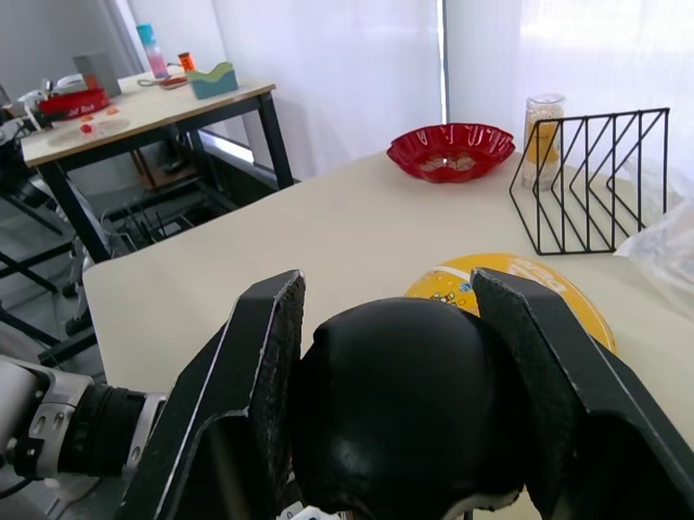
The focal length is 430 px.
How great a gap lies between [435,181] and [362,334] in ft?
2.407

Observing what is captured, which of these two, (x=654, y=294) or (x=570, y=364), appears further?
(x=654, y=294)

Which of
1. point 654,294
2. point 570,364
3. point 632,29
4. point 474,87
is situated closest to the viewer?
point 570,364

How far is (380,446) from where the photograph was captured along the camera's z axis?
64 millimetres

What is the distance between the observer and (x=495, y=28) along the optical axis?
87.0 centimetres

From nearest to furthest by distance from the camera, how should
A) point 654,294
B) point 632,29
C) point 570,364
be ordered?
point 570,364 → point 654,294 → point 632,29

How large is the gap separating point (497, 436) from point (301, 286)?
0.164 feet

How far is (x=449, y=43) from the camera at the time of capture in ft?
3.219

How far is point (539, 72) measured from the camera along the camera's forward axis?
82.3 centimetres

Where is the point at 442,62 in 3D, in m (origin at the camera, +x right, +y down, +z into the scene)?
(0.230, -0.460, 1.010)

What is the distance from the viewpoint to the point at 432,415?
65 millimetres

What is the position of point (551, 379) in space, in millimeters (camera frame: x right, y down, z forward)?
(30, 18, 62)

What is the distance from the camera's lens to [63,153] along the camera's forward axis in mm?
1310

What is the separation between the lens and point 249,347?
2.56 inches

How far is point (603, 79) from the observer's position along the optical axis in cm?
72.7

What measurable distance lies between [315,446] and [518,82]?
0.960 meters

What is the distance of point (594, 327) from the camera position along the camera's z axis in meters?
0.277

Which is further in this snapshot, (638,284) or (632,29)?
(632,29)

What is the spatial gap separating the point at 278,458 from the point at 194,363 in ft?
0.066

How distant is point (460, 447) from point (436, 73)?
1121mm

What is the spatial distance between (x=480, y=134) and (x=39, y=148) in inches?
54.33

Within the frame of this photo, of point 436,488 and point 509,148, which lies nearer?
point 436,488

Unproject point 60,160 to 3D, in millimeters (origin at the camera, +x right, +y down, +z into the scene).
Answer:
(-899, -295, 1319)
